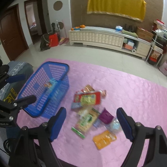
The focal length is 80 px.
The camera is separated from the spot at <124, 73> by 466mm.
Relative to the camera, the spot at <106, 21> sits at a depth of 1256mm.
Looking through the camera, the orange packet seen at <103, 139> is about 252mm away.
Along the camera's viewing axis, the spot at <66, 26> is 1596mm out.
